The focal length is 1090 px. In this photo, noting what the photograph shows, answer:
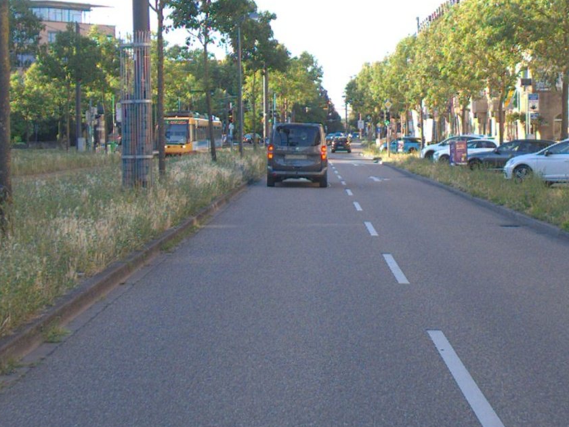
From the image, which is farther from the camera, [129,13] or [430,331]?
[129,13]

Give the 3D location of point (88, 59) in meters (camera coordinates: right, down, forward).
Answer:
(-11.33, -8.48, 63.08)

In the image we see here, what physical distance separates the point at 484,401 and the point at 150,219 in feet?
29.4

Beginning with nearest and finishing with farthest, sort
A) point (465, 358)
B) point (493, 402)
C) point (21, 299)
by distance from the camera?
point (493, 402)
point (465, 358)
point (21, 299)

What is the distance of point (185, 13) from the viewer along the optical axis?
126 feet

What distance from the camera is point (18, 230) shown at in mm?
9728

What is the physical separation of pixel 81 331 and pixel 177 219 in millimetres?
8625

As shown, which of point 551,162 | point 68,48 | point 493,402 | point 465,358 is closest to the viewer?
point 493,402

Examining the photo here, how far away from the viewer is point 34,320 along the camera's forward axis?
322 inches

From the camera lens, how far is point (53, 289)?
953 centimetres

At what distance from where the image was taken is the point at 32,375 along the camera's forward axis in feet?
23.5

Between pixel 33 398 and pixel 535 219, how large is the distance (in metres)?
14.9

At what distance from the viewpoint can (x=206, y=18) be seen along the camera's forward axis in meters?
37.7

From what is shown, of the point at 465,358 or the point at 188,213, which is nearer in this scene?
the point at 465,358

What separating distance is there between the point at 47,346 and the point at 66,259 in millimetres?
3342

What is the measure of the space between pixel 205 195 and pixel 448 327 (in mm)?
13914

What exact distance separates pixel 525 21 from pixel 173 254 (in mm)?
24333

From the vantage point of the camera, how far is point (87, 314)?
9.52 meters

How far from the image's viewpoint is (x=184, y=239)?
1631 centimetres

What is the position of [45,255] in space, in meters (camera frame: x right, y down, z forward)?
(-2.05, 0.34, 9.51)

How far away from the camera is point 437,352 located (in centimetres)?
786

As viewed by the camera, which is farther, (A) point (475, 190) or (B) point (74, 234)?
(A) point (475, 190)

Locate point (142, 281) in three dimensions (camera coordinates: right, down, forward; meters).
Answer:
(-1.49, 0.68, 11.62)
